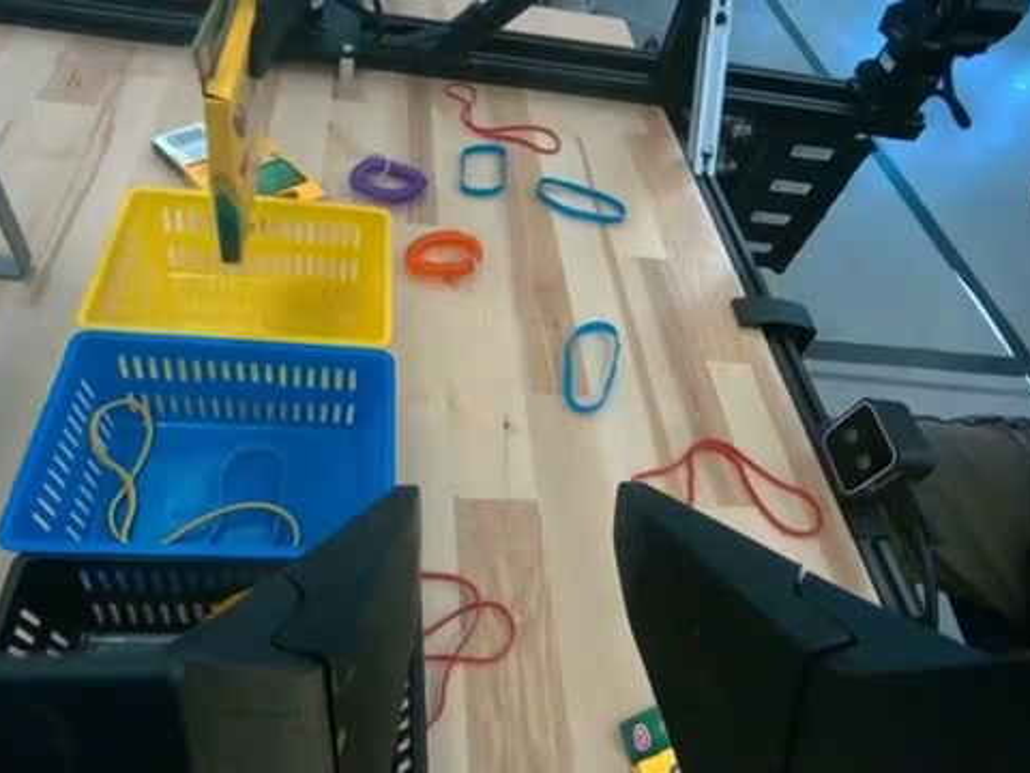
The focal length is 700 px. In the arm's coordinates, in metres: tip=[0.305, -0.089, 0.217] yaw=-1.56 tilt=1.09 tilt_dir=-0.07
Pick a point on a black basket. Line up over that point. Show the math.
Black basket: pixel (76, 598)
Where the gripper would land: below the picture
Error right in the picture: about -0.141 m
Error up in the picture: about 0.066 m
Picture right, in the arm's axes = (cos(yaw), sin(yaw)) = (cos(-1.56), sin(-1.56)) = (0.011, -1.000)
Picture up, in the arm's axes = (-sin(yaw), cos(yaw)) = (1.000, 0.011)
Move = error right * picture right + error up * picture up = -0.141 * (0.011, -1.000) + 0.066 * (1.000, 0.011) = (0.064, 0.142) m
Goal = tip + move = (0.305, -0.089) + (0.064, 0.142) = (0.369, 0.053) m
Distance to move = sqrt(0.064^2 + 0.142^2) = 0.156 m
Already lined up (within 0.02 m)? 0.156 >= 0.02, so no
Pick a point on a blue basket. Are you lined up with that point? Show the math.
Blue basket: pixel (275, 411)
Where the gripper would land: below the picture
Error right in the picture: about -0.083 m
Error up in the picture: about 0.182 m
Picture right, in the arm's axes = (cos(yaw), sin(yaw)) = (cos(-1.56), sin(-1.56)) = (0.011, -1.000)
Picture up, in the arm's axes = (-sin(yaw), cos(yaw)) = (1.000, 0.011)
Move = error right * picture right + error up * picture up = -0.083 * (0.011, -1.000) + 0.182 * (1.000, 0.011) = (0.181, 0.085) m
Goal = tip + move = (0.305, -0.089) + (0.181, 0.085) = (0.486, -0.004) m
Distance to move = sqrt(0.181^2 + 0.085^2) = 0.200 m
Lined up (within 0.02 m)? 0.200 >= 0.02, so no
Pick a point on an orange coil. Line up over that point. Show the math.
Orange coil: pixel (451, 271)
Where the gripper would land: below the picture
Error right in the picture: about 0.010 m
Error up in the picture: about 0.322 m
Picture right, in the arm's axes = (cos(yaw), sin(yaw)) = (cos(-1.56), sin(-1.56)) = (0.011, -1.000)
Picture up, in the arm's axes = (-sin(yaw), cos(yaw)) = (1.000, 0.011)
Move = error right * picture right + error up * picture up = 0.010 * (0.011, -1.000) + 0.322 * (1.000, 0.011) = (0.322, -0.006) m
Goal = tip + move = (0.305, -0.089) + (0.322, -0.006) = (0.627, -0.095) m
Distance to move = sqrt(0.322^2 + (-0.006)^2) = 0.322 m
Already lined up (within 0.02 m)? 0.322 >= 0.02, so no
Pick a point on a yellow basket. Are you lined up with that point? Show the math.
Yellow basket: pixel (303, 293)
Where the gripper would land: below the picture
Error right in the picture: about -0.084 m
Error up in the picture: about 0.285 m
Picture right, in the arm's axes = (cos(yaw), sin(yaw)) = (cos(-1.56), sin(-1.56)) = (0.011, -1.000)
Picture up, in the arm's axes = (-sin(yaw), cos(yaw)) = (1.000, 0.011)
Move = error right * picture right + error up * picture up = -0.084 * (0.011, -1.000) + 0.285 * (1.000, 0.011) = (0.284, 0.087) m
Goal = tip + move = (0.305, -0.089) + (0.284, 0.087) = (0.589, -0.002) m
Distance to move = sqrt(0.284^2 + 0.087^2) = 0.297 m
Lined up (within 0.02 m)? 0.297 >= 0.02, so no
